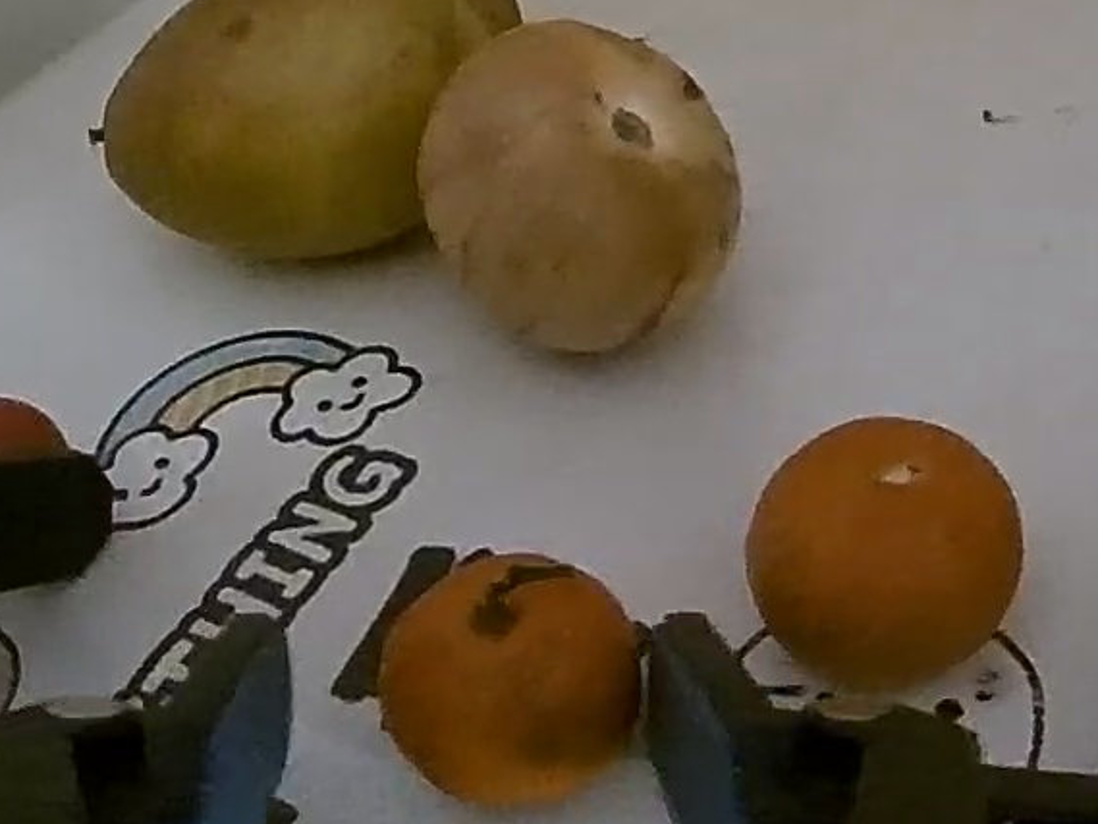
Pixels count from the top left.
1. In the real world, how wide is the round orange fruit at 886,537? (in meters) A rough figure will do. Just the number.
0.03
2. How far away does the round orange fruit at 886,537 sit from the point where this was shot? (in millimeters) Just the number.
156
